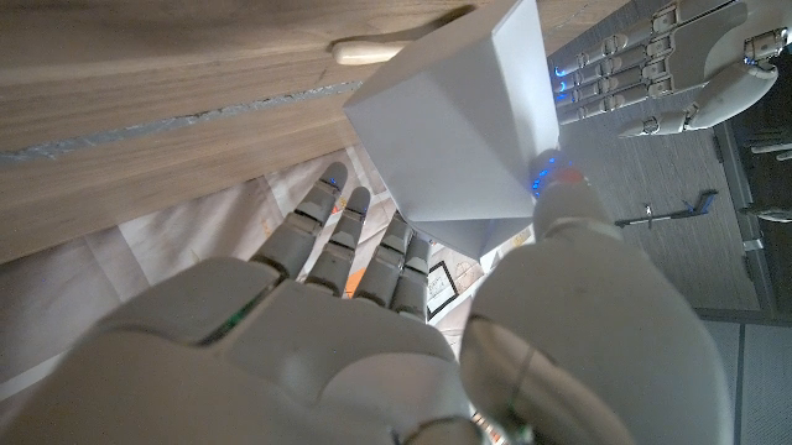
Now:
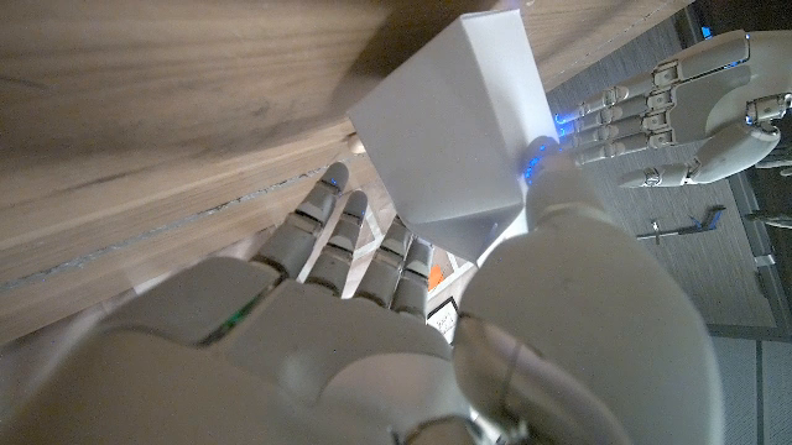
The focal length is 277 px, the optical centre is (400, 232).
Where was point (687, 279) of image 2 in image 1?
[676, 263]
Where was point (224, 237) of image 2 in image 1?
[209, 177]
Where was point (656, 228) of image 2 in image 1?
[649, 212]
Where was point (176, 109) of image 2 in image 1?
out of view
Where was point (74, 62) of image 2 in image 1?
out of view
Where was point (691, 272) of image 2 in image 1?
[680, 256]
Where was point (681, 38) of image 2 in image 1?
hidden
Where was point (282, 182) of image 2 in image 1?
[264, 99]
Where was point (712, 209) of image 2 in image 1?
[704, 193]
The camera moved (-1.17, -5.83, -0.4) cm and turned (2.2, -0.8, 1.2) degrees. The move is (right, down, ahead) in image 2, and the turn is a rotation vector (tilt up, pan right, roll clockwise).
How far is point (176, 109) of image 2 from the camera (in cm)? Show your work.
In image 1: out of view, so can't triangulate
Estimated depth: about 11.0 cm
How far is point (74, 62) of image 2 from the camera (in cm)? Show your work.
In image 1: out of view, so can't triangulate
Estimated depth: about 7.5 cm
